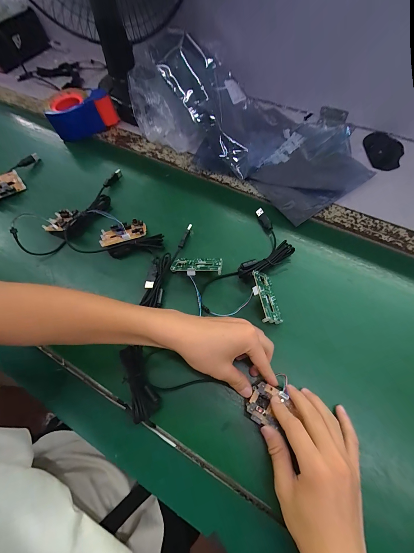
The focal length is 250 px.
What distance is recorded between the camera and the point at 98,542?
294mm

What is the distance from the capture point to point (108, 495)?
1.188ft

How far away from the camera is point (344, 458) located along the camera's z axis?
22.7 cm

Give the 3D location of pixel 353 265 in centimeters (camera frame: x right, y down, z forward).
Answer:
(23.8, -1.6, 38.8)

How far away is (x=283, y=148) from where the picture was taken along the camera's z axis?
539mm

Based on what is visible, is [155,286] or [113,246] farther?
[113,246]

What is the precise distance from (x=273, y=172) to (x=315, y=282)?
0.256 metres

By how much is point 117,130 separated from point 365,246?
0.615 meters

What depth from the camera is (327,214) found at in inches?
17.41

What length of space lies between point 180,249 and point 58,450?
37.9 centimetres

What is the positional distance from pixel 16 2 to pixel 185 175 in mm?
1078

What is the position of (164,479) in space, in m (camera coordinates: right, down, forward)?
(-0.050, 0.240, 0.284)

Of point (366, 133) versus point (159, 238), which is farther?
point (366, 133)

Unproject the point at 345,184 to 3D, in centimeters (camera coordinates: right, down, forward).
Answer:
(26.4, -17.2, 46.1)

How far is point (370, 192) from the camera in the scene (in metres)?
0.471

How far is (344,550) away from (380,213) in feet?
1.683

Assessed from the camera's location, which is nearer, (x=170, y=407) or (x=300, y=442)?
(x=300, y=442)

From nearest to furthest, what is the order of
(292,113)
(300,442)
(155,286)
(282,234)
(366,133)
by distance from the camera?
1. (300,442)
2. (155,286)
3. (282,234)
4. (366,133)
5. (292,113)

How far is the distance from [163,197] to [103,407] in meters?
0.398

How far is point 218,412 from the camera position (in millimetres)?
316

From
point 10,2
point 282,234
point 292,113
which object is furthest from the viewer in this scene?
point 10,2

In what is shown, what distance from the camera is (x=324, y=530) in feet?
0.660

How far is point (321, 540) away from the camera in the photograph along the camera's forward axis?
200 mm
